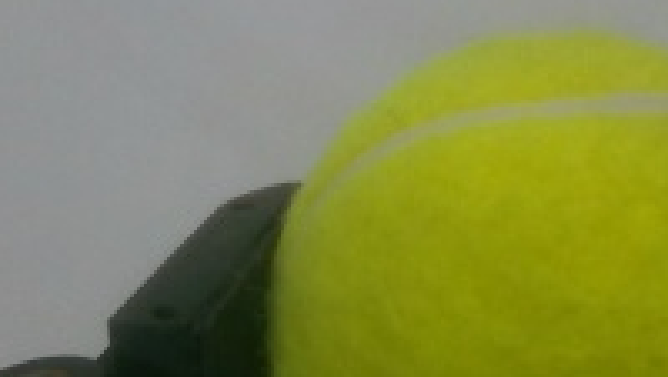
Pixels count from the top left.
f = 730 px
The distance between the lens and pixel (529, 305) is 6.1cm.
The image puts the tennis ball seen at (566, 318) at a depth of 6.0cm.
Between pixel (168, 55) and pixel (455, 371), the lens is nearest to pixel (455, 371).
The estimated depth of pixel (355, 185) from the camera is 7.2cm.
